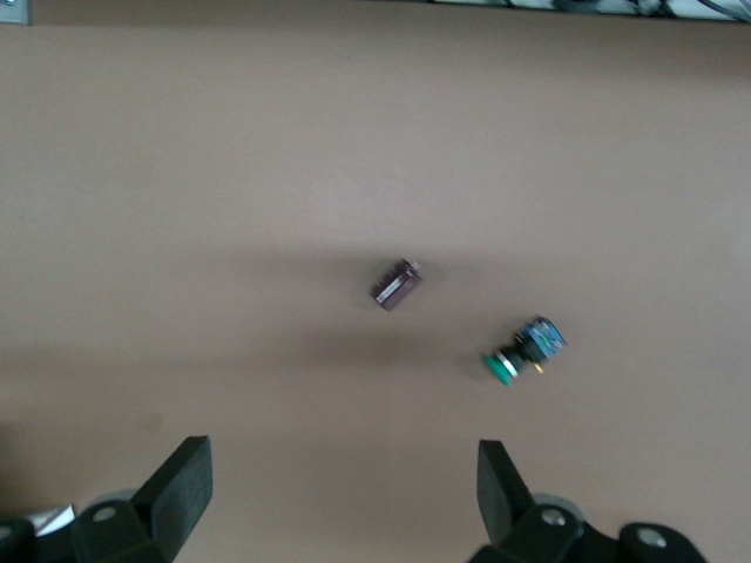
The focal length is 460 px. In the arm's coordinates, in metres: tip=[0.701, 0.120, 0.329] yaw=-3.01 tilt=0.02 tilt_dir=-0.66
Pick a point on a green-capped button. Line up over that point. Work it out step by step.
Green-capped button: at (525, 352)
Going straight down, the gripper lands at: (370, 308)
Error right in the image: about 0.160 m
Error up in the image: about -0.045 m
Image right, in the arm's axes = (cos(yaw), sin(yaw)) = (cos(-3.01), sin(-3.01)) = (-0.991, -0.131)
Image up, in the arm's axes = (-sin(yaw), cos(yaw)) = (0.131, -0.991)
Move = error right * image right + error up * image up = 0.160 * (-0.991, -0.131) + (-0.045) * (0.131, -0.991) = (-0.164, 0.024) m
New position = tip + move = (0.701, 0.120) + (-0.164, 0.024) = (0.537, 0.144) m
Distance to move = sqrt((-0.164)^2 + 0.024^2) = 0.166 m
Lined up before moving (within 0.02 m)? 0.166 >= 0.02, so no
